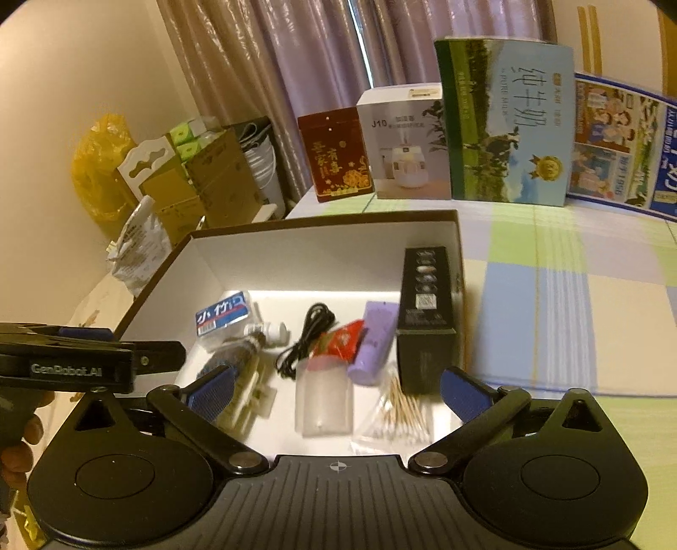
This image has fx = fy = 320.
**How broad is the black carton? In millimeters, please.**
43 mm

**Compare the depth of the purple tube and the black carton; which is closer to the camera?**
The black carton

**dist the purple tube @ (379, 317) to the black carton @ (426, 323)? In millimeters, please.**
127 mm

